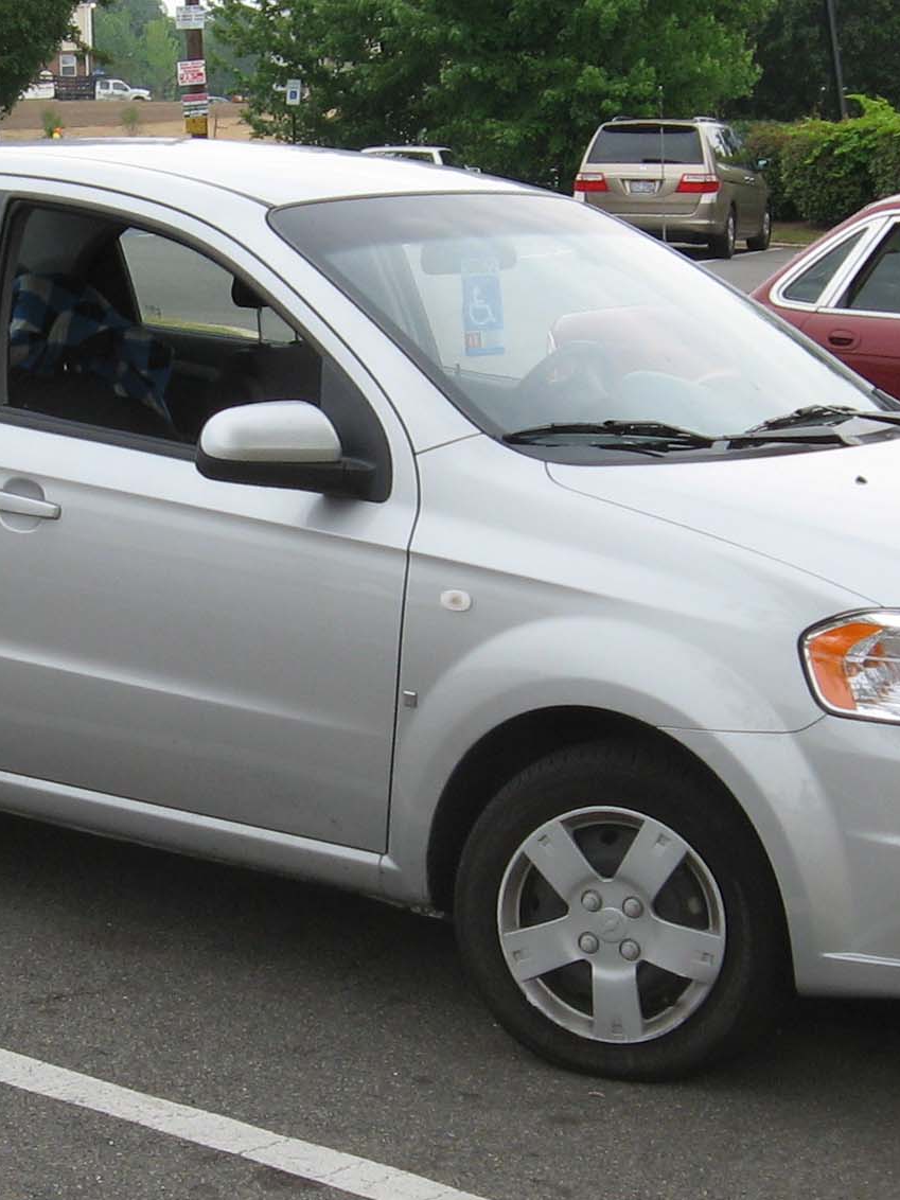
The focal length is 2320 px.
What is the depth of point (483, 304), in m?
4.93
